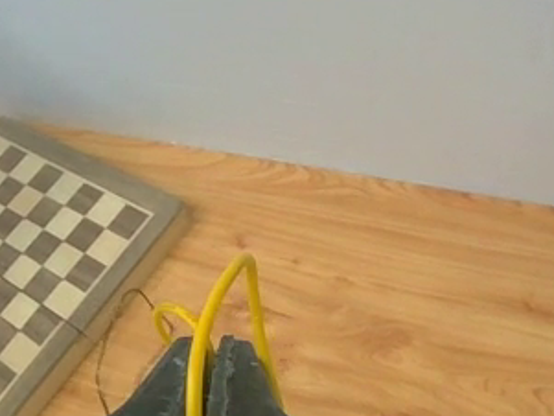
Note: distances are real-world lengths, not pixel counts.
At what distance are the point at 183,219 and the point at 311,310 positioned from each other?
0.154 m

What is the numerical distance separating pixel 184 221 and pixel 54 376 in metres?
0.176

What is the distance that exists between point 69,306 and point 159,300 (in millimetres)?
77

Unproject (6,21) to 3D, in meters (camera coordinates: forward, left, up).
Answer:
(0.716, 0.246, 0.169)

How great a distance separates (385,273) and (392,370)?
0.276ft

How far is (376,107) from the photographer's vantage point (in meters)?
0.607

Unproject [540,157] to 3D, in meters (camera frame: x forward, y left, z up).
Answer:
(0.577, -0.187, 0.035)

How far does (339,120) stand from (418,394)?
223mm

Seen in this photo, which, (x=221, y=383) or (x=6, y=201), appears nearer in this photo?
(x=221, y=383)

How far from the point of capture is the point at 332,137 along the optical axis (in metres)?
0.662

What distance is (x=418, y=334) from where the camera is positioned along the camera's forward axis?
1.919ft

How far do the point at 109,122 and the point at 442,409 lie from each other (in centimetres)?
43.8

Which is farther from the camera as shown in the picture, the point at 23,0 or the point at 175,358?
the point at 23,0

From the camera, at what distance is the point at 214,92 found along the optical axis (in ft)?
2.224

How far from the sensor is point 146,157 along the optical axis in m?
0.779

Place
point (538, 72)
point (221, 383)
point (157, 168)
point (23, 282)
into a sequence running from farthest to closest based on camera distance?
point (157, 168)
point (23, 282)
point (538, 72)
point (221, 383)

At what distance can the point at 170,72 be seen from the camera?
2.229ft

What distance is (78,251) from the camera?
69.9 cm

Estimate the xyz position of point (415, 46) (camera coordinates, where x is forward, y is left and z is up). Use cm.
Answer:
(53.9, -9.1, 10.6)

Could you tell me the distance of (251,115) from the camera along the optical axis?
2.241 ft

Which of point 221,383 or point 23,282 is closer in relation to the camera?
point 221,383

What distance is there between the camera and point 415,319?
0.592 meters

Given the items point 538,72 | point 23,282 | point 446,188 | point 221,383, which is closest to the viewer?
point 221,383
